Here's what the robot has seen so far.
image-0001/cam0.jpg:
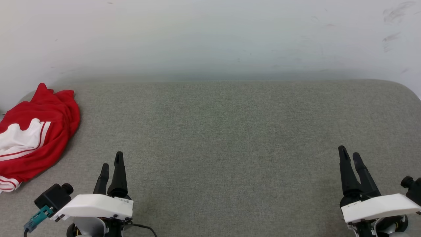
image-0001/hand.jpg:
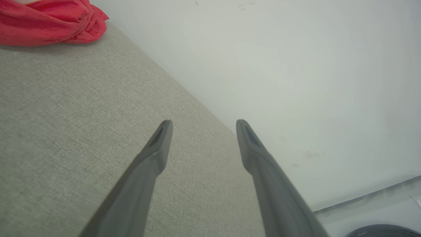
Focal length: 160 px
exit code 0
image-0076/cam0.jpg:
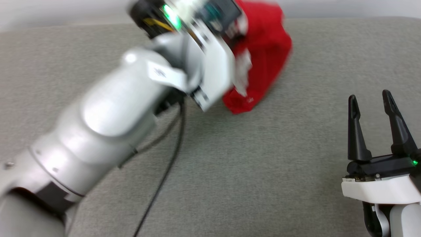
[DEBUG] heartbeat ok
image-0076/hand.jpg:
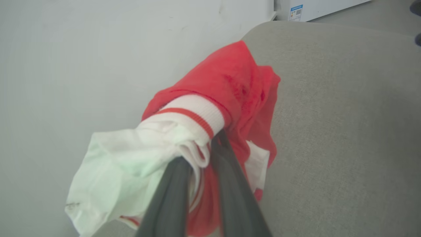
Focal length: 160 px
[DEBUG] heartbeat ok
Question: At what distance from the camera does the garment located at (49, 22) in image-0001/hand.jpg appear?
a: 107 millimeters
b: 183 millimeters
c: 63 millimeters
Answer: b

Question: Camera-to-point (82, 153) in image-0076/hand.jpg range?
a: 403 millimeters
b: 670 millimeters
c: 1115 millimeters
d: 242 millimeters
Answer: a

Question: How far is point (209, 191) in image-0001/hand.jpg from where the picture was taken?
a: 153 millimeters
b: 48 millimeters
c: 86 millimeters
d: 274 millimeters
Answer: d

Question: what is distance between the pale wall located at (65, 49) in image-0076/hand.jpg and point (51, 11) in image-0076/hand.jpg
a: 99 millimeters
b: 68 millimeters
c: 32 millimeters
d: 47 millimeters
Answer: b

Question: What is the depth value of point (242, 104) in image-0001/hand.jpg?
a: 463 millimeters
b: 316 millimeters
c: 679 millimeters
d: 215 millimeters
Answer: c

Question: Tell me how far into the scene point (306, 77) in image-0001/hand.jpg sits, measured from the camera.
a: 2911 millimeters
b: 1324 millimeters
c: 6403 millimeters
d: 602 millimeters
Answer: d

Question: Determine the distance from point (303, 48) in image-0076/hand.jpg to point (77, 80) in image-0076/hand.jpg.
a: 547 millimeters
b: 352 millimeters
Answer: a

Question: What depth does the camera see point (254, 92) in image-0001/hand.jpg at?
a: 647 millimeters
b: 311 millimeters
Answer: a

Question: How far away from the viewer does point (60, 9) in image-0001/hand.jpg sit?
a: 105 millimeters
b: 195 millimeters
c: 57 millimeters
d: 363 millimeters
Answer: b

